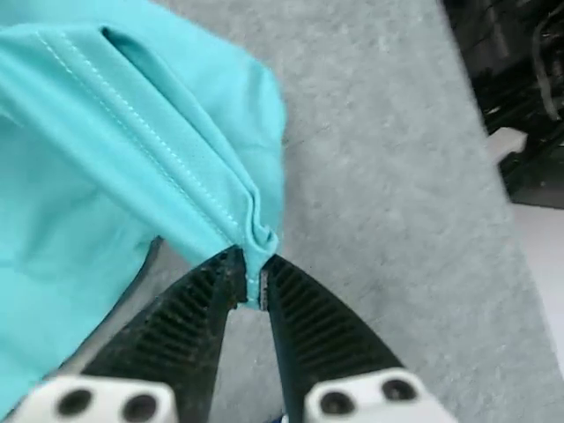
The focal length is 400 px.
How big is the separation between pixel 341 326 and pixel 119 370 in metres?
0.051

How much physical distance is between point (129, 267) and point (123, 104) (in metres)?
0.098

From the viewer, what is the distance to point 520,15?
3.588 ft

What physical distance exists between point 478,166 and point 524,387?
22.3cm

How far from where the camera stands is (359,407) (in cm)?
7.3

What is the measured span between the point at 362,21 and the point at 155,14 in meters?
0.141

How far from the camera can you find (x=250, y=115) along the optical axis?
8.68 inches

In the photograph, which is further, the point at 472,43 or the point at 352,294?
the point at 472,43

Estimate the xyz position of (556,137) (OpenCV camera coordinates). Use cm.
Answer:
(69.4, -17.2, 99.3)

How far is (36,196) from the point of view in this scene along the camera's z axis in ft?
0.660

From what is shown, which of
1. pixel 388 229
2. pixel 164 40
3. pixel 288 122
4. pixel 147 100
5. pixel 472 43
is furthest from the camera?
pixel 472 43

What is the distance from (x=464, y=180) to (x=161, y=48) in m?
0.249

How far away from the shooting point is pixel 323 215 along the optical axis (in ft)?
0.920

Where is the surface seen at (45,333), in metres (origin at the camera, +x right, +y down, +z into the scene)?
(-0.128, 0.070, 0.222)

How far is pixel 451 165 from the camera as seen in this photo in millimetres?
318

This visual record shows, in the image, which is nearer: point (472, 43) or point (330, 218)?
point (330, 218)

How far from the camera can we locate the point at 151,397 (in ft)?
0.242

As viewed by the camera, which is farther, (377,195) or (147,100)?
(377,195)

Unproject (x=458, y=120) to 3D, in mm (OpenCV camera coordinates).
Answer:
(143, -68, 316)

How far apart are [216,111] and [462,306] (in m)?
0.263

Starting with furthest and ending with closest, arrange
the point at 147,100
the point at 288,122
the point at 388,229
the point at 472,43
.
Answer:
the point at 472,43, the point at 388,229, the point at 288,122, the point at 147,100

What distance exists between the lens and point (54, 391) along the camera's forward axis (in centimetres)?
7.3

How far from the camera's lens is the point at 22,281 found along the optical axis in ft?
0.702
